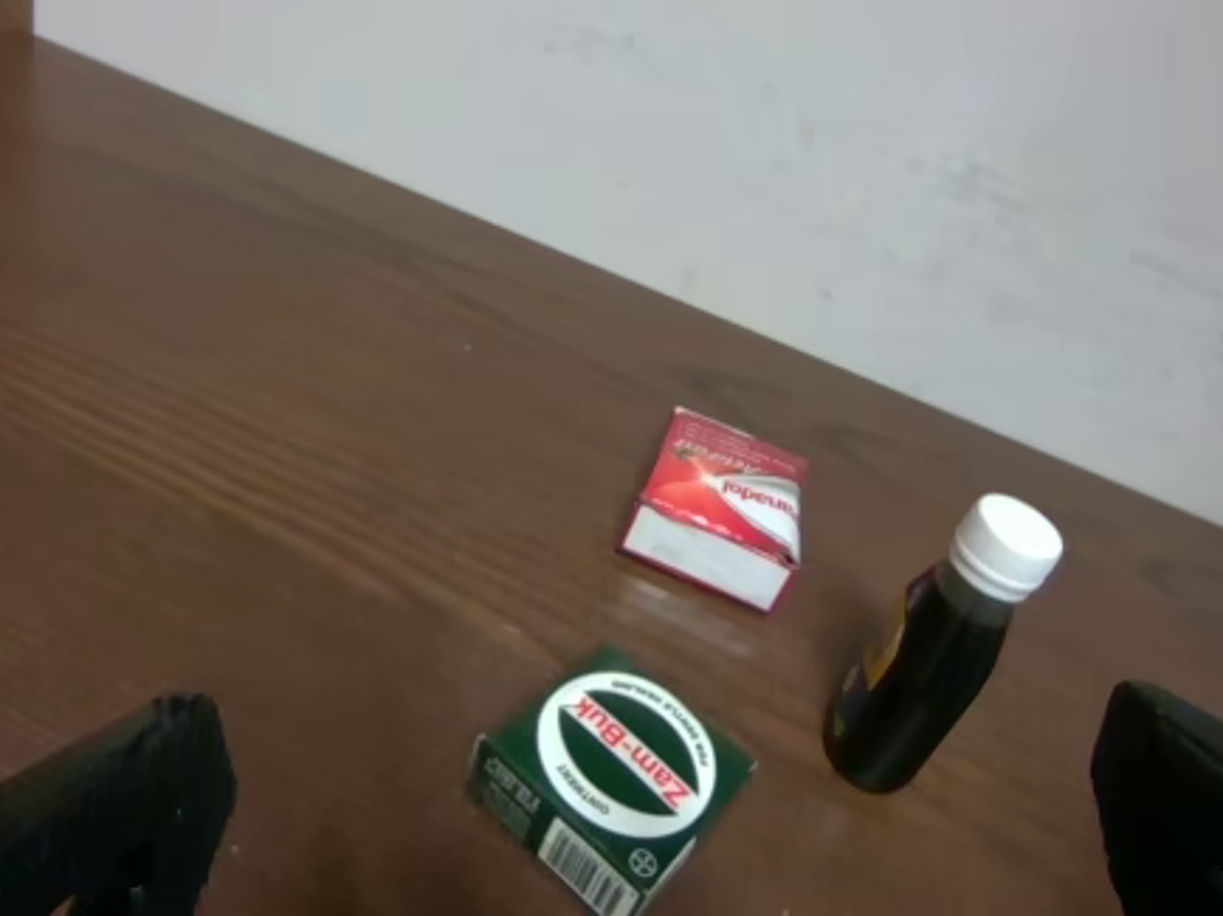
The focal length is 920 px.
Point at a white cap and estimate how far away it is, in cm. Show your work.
Pixel: (1007, 539)
Edge pixels: (964, 517), (1043, 577)
Span in the image = √((1043 − 964)² + (577 − 517)²) = 99 px
True span ≈ 2.9 cm
Depth = focal length × true span / span in the image = 920 × 2.9 / 99 = 26.9 cm
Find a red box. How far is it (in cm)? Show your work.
Pixel: (711, 525)
Edge pixels: (649, 479), (798, 540)
Span in the image = √((798 − 649)² + (540 − 479)²) = 161 px
True span ≈ 6.5 cm
Depth = focal length × true span / span in the image = 920 × 6.5 / 161 = 37.1 cm
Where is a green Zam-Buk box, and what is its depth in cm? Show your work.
Pixel: (607, 773)
Edge pixels: (536, 708), (689, 850)
Span in the image = √((689 − 536)² + (850 − 708)²) = 209 px
True span ≈ 5.8 cm
Depth = focal length × true span / span in the image = 920 × 5.8 / 209 = 25.5 cm
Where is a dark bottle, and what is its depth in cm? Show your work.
Pixel: (905, 691)
Edge pixels: (901, 616), (986, 677)
Span in the image = √((986 − 901)² + (677 − 616)²) = 105 px
True span ≈ 3.2 cm
Depth = focal length × true span / span in the image = 920 × 3.2 / 105 = 28.0 cm
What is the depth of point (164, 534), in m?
0.31
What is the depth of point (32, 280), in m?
0.41
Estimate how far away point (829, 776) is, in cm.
32.1
